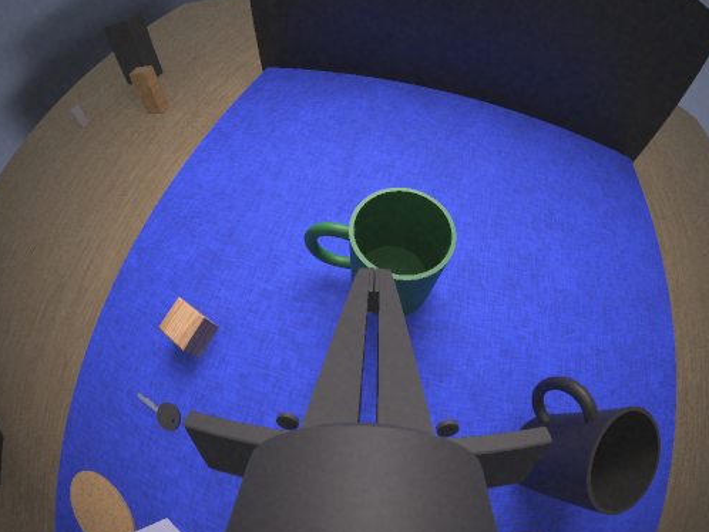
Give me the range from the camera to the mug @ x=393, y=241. 27.4 cm
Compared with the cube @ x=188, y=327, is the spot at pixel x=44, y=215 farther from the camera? Yes
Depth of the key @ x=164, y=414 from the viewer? 21.5 cm
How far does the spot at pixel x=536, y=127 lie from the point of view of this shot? 37.3 cm
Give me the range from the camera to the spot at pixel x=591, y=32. 22.5 cm
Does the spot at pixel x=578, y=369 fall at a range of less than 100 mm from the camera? No
